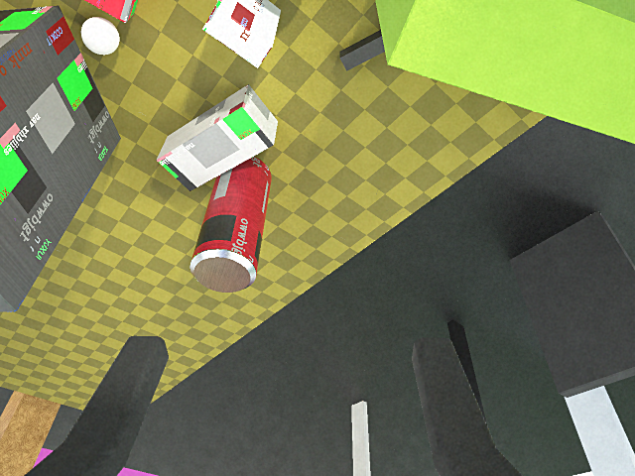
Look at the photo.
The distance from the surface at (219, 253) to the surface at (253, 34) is 15.6 cm.
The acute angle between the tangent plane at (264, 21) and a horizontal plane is 90 degrees.
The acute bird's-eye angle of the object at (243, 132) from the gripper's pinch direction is 32 degrees.
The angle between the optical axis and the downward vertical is 46 degrees.
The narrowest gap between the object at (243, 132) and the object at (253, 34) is 5.0 cm.
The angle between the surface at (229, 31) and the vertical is 90 degrees.
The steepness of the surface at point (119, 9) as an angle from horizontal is 0 degrees.
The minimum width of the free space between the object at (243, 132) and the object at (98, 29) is 8.2 cm.
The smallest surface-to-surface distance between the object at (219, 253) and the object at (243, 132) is 0.5 cm.
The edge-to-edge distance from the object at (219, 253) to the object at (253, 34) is 11.8 cm.
